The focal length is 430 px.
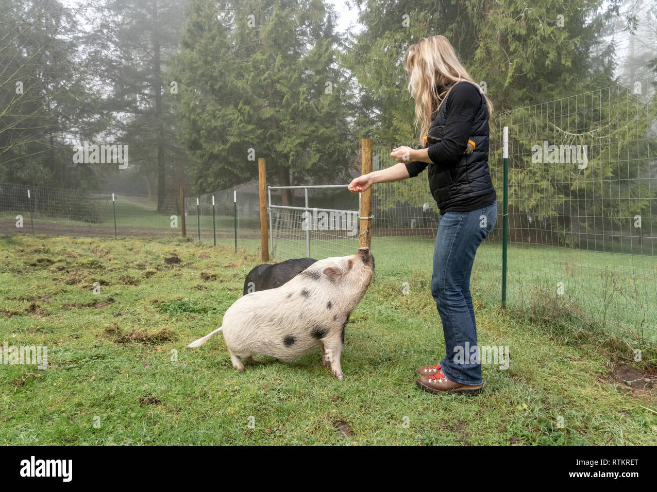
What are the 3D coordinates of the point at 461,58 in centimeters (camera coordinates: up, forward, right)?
(549, 1251, 390)

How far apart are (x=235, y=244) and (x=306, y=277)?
716 centimetres

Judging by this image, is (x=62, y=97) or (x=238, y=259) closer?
(x=238, y=259)

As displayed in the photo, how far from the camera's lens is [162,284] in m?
6.30

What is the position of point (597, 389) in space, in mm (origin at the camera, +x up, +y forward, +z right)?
(-967, 2872, 1811)

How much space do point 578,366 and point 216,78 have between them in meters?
17.4

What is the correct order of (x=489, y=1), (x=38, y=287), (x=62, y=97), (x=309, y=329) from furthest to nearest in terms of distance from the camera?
(x=62, y=97) > (x=489, y=1) > (x=38, y=287) > (x=309, y=329)

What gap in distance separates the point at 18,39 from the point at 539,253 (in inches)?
817

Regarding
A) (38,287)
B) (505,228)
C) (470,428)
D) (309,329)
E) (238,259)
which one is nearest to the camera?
(470,428)

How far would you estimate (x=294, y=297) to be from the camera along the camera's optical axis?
9.94 ft

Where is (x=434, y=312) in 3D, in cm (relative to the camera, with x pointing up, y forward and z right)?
(-72, 467, 116)

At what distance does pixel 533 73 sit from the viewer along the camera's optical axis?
11.3 meters

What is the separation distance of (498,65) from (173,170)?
72.1 feet

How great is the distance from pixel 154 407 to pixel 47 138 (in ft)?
76.1

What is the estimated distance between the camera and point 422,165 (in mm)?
2876

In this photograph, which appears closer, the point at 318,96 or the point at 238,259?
the point at 238,259

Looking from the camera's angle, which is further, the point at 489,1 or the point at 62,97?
the point at 62,97

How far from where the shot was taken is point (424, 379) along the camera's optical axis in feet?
9.38

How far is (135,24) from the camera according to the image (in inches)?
955

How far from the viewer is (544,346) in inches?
143

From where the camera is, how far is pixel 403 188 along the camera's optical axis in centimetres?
792

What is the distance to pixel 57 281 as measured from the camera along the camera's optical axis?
20.7 ft
